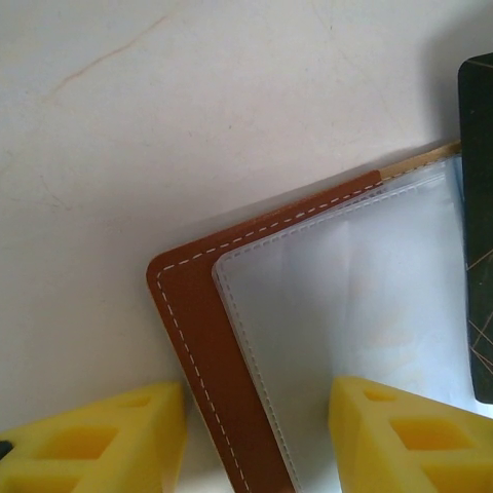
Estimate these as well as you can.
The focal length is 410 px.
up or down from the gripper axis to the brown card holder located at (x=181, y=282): up
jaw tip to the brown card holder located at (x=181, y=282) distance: 3 centimeters
